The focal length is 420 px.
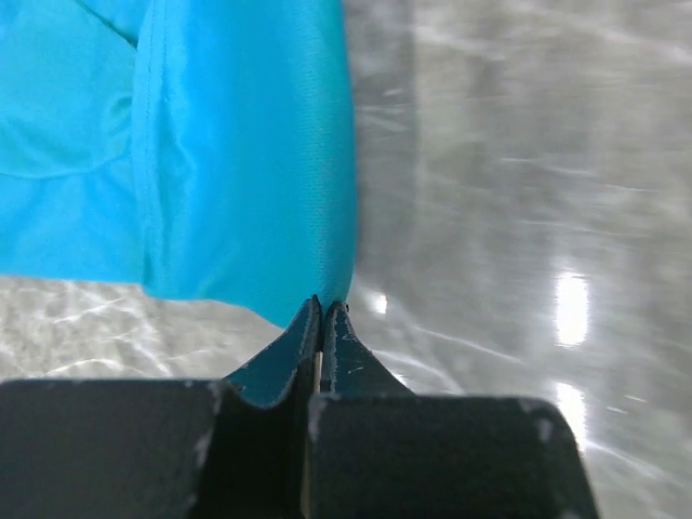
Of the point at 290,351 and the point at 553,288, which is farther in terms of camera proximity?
the point at 553,288

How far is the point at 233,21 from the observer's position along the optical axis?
235 millimetres

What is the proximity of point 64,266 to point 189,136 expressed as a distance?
131mm

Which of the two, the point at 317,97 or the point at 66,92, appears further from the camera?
the point at 66,92

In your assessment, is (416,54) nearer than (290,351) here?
No

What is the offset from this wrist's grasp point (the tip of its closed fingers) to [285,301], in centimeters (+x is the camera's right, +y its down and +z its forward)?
(-2.5, 0.3, 7.5)

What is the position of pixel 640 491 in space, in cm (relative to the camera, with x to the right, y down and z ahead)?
(15.3, 11.8, 21.6)

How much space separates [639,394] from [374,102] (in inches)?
8.29

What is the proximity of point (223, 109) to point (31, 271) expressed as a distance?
0.185 metres

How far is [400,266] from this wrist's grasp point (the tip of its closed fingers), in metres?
0.101

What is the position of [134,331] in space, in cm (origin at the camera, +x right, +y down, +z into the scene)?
(-14.1, 4.7, 28.3)

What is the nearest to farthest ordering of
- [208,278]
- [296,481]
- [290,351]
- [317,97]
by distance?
[296,481] → [290,351] → [317,97] → [208,278]

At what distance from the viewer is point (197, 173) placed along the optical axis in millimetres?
255

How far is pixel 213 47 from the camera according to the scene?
0.244 metres

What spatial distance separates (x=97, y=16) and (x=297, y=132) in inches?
7.18

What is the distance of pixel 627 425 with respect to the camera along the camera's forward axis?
0.217 metres

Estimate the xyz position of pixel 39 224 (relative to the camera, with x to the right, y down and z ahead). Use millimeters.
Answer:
(-210, -26, 288)

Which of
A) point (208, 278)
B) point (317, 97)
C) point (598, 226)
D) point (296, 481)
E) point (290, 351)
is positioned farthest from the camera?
point (208, 278)

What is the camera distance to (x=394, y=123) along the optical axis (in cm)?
24.0

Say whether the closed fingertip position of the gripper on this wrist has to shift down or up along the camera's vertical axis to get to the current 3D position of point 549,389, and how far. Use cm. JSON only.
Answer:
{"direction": "down", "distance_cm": 5.1}

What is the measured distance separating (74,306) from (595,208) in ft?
1.097

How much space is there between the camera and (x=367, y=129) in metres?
0.244

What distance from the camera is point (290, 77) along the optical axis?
8.12 inches

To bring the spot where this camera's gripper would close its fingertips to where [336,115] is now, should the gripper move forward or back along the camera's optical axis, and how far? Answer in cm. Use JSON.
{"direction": "forward", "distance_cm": 5.1}

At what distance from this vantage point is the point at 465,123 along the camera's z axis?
0.231 meters

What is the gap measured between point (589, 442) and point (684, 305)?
85mm

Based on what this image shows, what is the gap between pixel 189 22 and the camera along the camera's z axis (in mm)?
249
